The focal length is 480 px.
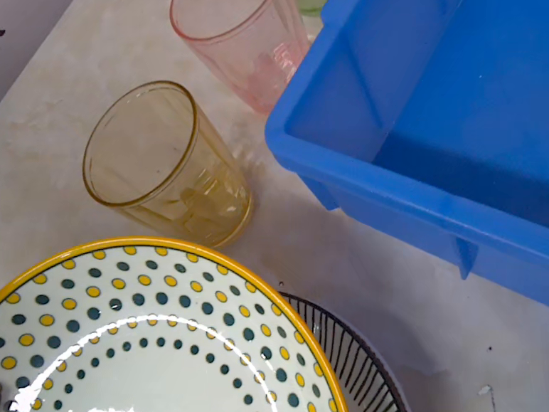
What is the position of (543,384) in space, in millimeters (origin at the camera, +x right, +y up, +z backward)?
(140, -86, -226)

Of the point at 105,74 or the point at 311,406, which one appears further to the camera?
the point at 105,74

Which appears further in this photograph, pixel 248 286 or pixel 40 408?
pixel 40 408

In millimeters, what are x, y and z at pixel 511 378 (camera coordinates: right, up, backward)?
(126, -86, -234)

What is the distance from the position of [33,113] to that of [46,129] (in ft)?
0.119

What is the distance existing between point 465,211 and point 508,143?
128 millimetres

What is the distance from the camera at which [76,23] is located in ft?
1.910

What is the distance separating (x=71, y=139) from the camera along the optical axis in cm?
49.4

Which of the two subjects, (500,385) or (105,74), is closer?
(500,385)

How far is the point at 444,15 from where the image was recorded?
338 millimetres

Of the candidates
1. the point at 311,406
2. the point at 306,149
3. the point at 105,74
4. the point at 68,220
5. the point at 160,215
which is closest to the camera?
the point at 311,406

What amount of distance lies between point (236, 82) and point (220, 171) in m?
0.071

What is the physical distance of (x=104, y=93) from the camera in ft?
1.649

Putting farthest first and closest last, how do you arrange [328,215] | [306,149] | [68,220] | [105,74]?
[105,74] → [68,220] → [328,215] → [306,149]

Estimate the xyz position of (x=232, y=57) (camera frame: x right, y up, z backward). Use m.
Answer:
(-0.025, 0.088, -0.327)

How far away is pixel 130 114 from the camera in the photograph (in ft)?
1.071

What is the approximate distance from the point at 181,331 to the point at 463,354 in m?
0.153

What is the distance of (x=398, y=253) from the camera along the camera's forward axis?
29.2cm

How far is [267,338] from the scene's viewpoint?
22.8 centimetres

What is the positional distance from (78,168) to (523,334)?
398 mm

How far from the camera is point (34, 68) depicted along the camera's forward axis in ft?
1.897

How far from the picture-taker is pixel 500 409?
231 mm

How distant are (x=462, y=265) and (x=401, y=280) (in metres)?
0.051
